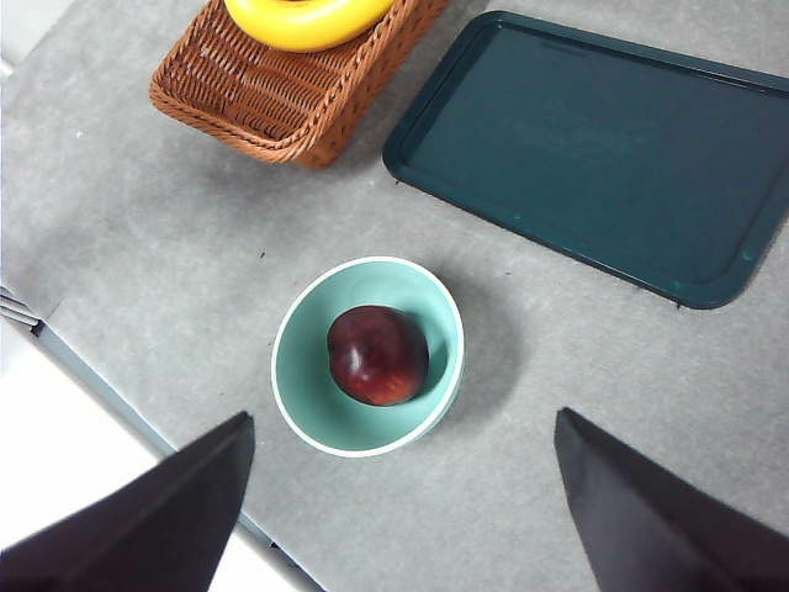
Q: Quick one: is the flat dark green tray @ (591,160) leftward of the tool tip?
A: nope
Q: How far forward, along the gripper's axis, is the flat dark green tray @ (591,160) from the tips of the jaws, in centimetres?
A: 28.1 cm in the pointing direction.
